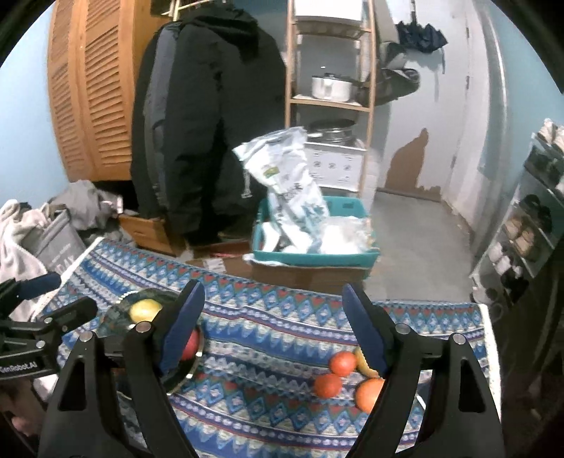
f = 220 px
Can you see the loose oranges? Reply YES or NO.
YES
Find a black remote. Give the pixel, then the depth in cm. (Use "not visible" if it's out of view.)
not visible
